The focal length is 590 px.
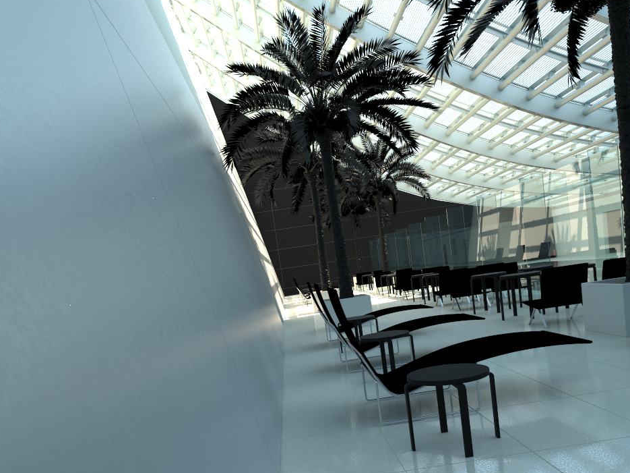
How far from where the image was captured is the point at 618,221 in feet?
32.9

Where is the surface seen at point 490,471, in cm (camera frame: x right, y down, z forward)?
(104, 138, 330)

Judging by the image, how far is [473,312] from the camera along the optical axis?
486 inches

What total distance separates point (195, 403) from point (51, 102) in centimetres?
116

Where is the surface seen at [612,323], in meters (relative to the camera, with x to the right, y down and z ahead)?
(3.74, 1.08, 7.32)

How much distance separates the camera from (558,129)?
2162cm

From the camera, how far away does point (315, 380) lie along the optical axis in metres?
6.99

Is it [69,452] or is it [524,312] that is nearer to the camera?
[69,452]

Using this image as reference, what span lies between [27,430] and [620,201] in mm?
10700

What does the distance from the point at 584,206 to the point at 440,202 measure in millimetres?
27404

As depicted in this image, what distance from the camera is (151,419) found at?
1.64 meters

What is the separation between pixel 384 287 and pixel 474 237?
878 cm

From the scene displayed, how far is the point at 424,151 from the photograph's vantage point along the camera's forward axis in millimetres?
29505

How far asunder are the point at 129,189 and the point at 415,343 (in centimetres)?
700

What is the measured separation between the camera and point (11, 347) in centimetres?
104

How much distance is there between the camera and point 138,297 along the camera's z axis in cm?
206

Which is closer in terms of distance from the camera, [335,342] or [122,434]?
[122,434]

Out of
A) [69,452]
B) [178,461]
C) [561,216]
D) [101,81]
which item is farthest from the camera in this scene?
[561,216]

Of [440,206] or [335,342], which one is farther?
[440,206]

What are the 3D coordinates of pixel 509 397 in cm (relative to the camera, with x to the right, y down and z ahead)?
(169, 138, 494)

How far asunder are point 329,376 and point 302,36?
757 centimetres

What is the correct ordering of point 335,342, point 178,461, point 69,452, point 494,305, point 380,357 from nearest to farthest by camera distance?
point 69,452 → point 178,461 → point 380,357 → point 335,342 → point 494,305

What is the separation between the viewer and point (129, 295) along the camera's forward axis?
195cm
